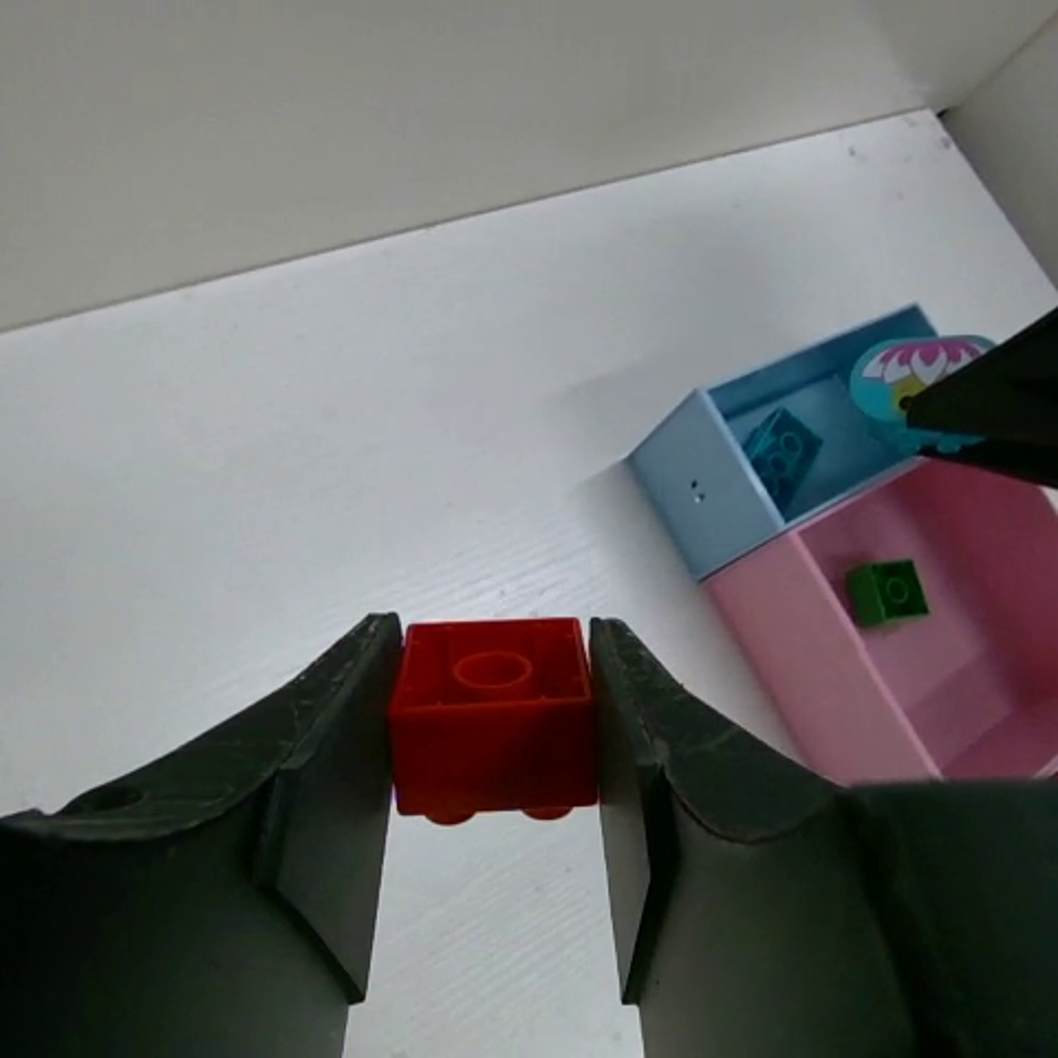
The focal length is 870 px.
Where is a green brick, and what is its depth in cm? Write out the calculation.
Pixel: (884, 589)
Endpoints: (852, 600), (919, 584)
Size in pixels = sqrt((919 - 852)^2 + (600 - 584)^2) = 69 px
Physical size: about 3.7 cm
Distance from the camera = focal length * physical size / size in pixels = 870 * 3.7 / 69 = 46.7 cm
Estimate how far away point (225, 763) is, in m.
0.085
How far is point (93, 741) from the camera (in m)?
0.319
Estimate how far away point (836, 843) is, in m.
0.040
